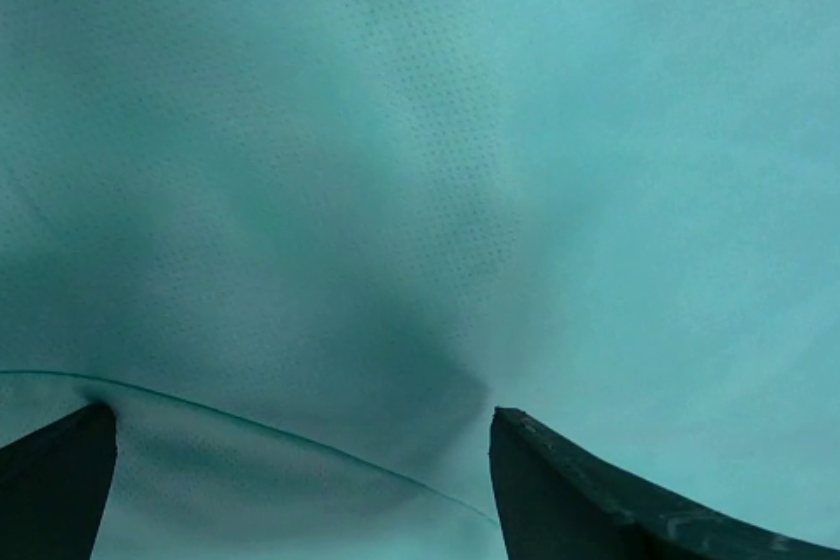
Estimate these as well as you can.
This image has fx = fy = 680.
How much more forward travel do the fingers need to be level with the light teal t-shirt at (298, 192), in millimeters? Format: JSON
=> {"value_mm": 21}
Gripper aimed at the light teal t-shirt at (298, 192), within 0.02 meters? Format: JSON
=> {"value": false}
